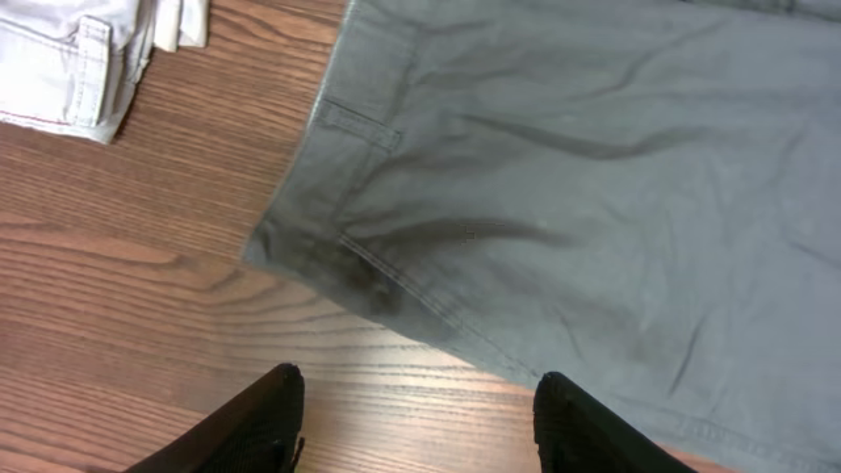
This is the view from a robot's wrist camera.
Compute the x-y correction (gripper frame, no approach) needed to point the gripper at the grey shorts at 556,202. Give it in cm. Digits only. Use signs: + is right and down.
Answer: [+8.2, +2.3]
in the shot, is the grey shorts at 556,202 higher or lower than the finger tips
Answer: higher
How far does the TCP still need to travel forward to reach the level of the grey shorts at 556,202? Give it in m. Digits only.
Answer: 0.172
